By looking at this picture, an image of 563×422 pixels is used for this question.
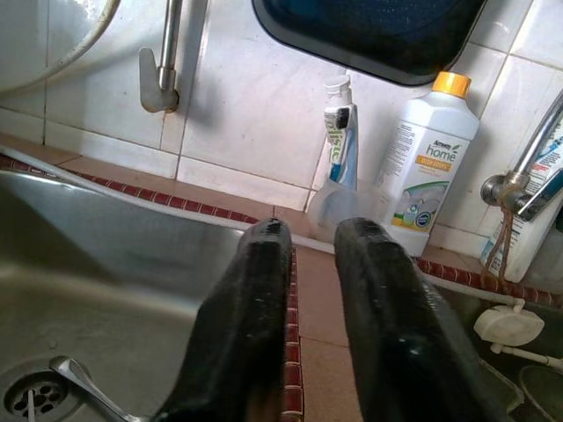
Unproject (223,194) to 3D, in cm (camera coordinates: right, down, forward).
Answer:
(-8.1, -1.6, 48.3)

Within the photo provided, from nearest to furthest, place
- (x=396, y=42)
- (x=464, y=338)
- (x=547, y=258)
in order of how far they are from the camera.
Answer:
(x=464, y=338) → (x=396, y=42) → (x=547, y=258)

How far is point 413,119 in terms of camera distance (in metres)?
0.411

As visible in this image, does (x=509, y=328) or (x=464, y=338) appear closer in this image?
(x=464, y=338)

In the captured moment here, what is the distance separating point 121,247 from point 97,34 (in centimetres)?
24.8

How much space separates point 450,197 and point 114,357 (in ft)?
1.535

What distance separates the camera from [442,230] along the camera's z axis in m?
0.508

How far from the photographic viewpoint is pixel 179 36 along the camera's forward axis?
434 millimetres

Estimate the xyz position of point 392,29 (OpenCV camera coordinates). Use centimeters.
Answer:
(12.4, -19.8, 39.1)

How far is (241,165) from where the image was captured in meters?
0.486

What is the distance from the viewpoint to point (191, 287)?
444 millimetres

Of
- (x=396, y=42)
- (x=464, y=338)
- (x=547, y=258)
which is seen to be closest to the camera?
(x=464, y=338)

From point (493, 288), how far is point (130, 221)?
1.507 ft

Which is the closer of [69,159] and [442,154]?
[442,154]

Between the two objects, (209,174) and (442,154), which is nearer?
(442,154)

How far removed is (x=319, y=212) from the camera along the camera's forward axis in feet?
1.299

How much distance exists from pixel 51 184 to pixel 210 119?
0.205 meters

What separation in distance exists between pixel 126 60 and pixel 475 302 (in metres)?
0.541

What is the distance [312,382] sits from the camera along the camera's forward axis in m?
0.218

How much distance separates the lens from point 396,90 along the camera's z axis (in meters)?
0.454

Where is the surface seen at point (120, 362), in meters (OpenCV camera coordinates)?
(-0.173, 0.167, 0.372)

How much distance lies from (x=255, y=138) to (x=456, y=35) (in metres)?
0.264

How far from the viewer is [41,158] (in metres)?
0.437
